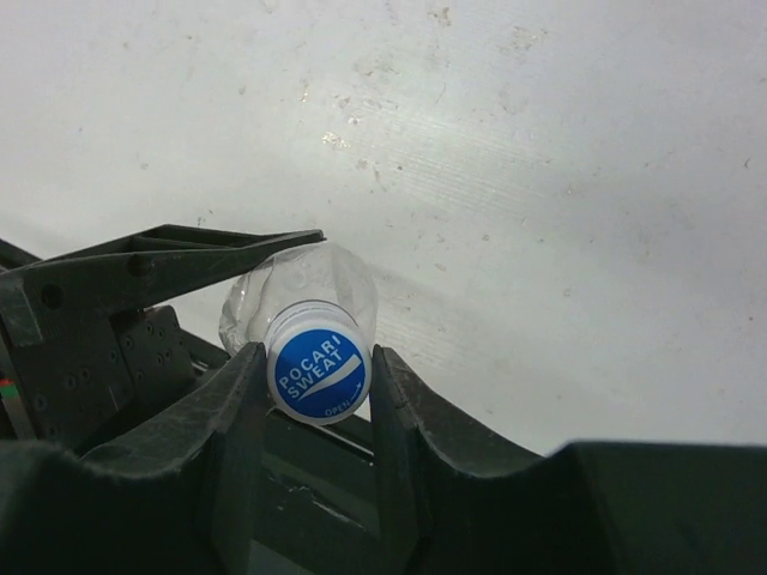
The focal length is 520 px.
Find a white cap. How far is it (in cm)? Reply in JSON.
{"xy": [314, 342], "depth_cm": 13.7}
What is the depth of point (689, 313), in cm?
39.9
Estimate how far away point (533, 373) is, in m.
0.44
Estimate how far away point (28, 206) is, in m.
0.57
